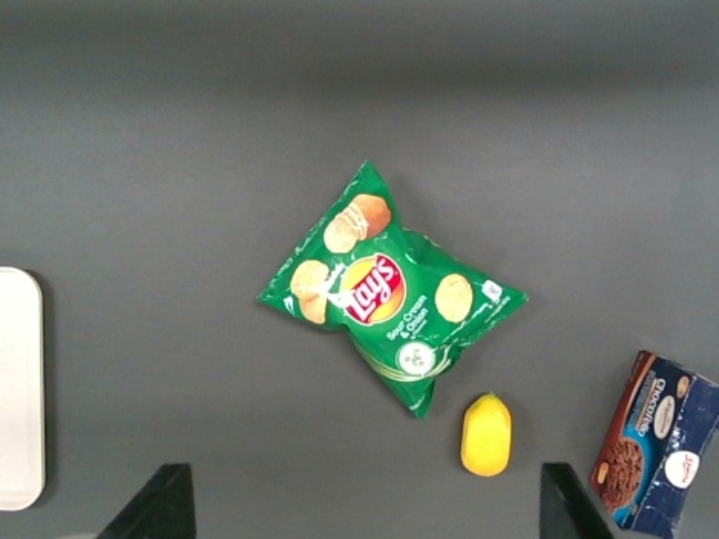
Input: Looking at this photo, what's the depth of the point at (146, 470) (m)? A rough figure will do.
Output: Roughly 0.64 metres.
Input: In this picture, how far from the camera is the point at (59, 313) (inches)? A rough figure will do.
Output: Its depth is about 24 inches.
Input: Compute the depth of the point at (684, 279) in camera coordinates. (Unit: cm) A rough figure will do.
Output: 58 centimetres or so.
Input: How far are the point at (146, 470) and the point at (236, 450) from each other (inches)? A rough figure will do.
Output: My estimate is 4 inches.
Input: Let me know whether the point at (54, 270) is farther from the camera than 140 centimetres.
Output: No.
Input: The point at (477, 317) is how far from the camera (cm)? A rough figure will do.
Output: 56 centimetres or so.
